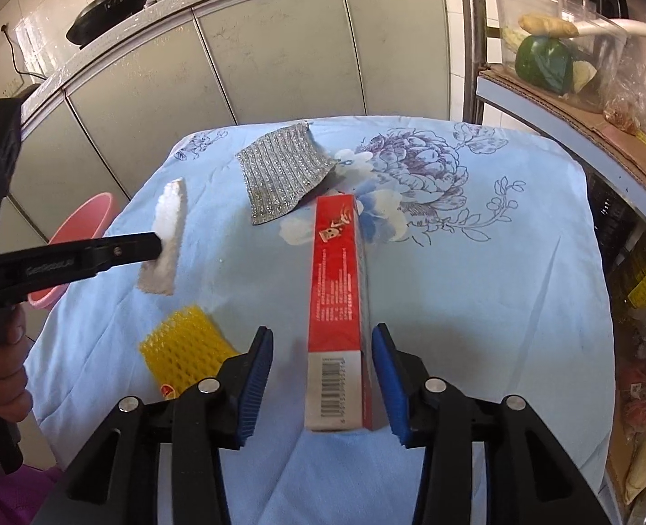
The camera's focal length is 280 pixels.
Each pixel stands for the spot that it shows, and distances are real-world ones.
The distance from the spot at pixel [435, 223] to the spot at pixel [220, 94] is 685 millimetres.
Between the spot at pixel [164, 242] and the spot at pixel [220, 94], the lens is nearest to the spot at pixel [164, 242].
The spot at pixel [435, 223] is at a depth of 197 millimetres.
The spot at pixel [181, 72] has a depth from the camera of 524 millimetres.
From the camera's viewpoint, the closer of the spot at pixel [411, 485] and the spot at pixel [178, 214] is the spot at pixel [411, 485].
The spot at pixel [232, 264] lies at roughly 213 millimetres from the camera.
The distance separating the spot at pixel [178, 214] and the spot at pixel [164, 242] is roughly 24 millimetres.
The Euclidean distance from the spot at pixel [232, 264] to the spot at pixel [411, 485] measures 194 millimetres.
